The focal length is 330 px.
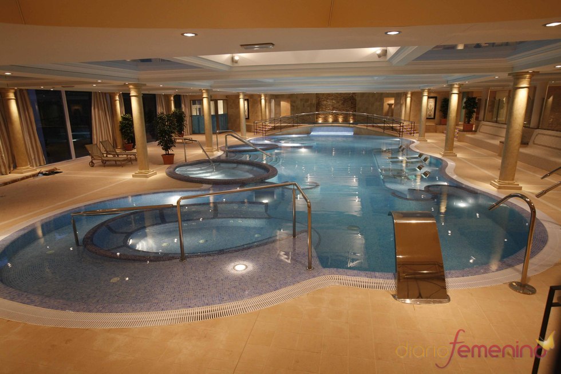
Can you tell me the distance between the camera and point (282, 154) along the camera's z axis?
593 inches

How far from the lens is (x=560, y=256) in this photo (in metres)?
4.49

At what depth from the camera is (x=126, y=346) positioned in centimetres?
281

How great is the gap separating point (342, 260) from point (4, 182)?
10072mm

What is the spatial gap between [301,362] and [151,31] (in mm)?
3061

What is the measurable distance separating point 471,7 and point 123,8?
2.80 meters

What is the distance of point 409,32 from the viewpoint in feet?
10.5

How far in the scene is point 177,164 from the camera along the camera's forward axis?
12047mm

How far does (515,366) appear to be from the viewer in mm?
2562

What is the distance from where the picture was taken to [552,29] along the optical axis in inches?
129

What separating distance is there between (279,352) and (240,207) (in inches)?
189

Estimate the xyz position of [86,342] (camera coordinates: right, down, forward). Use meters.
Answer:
(-1.68, 1.34, 2.87)

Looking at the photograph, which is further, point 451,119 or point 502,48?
point 451,119

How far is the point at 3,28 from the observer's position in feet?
8.86

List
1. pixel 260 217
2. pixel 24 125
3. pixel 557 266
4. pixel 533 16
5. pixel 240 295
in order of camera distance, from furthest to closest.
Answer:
1. pixel 24 125
2. pixel 260 217
3. pixel 557 266
4. pixel 240 295
5. pixel 533 16

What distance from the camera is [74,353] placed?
108 inches

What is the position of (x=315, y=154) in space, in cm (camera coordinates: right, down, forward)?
(156, -144, 1490)

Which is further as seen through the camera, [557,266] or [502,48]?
[502,48]

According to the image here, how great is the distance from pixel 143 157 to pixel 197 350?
8505 mm

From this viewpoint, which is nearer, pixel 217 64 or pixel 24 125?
pixel 217 64

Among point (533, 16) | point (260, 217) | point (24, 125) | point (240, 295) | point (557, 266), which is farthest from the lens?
point (24, 125)

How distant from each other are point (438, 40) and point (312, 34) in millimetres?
1617

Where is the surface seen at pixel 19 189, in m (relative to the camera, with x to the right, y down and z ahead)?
(-7.18, 0.06, 9.09)
